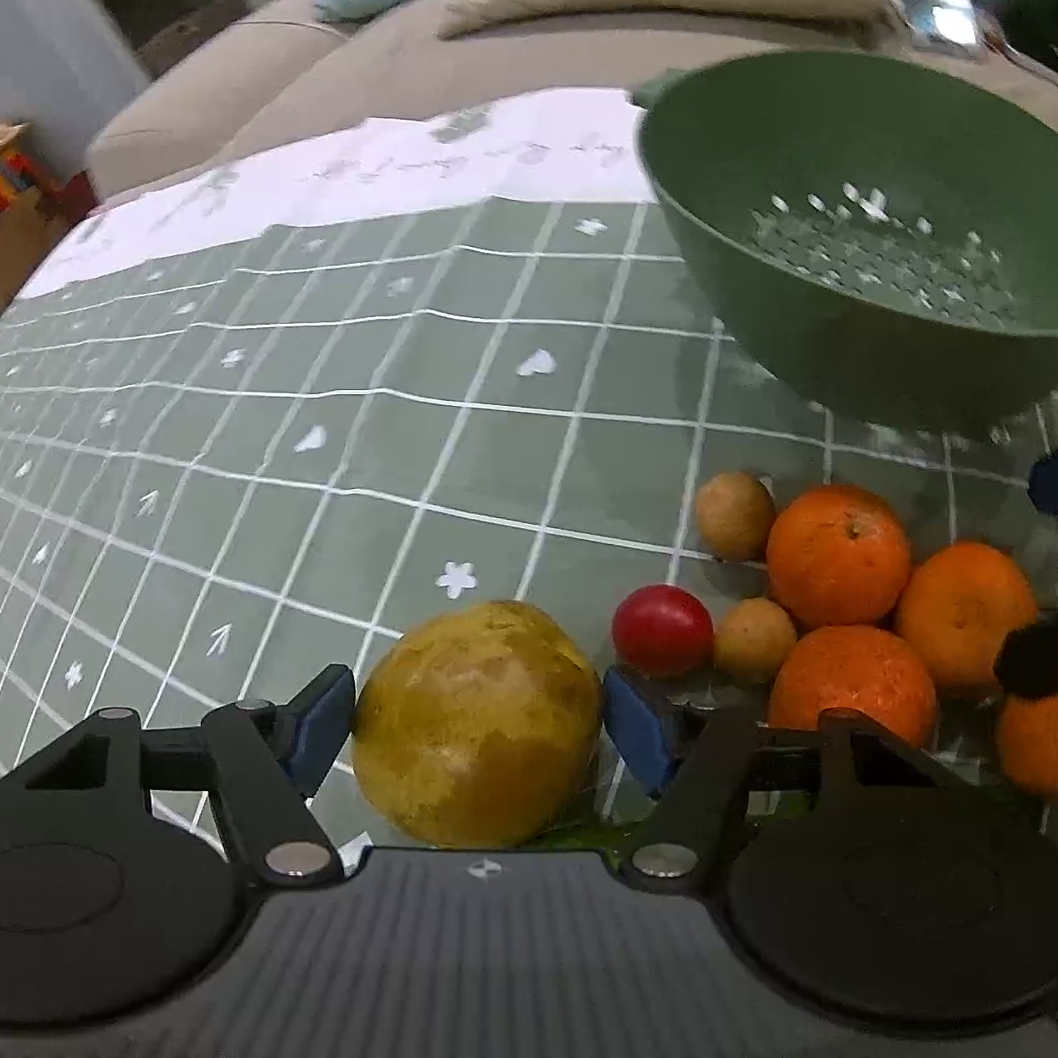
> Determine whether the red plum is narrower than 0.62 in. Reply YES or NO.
NO
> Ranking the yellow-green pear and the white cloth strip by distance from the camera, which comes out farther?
The white cloth strip
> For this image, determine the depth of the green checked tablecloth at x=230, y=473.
11.0 in
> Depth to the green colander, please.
8.8 in
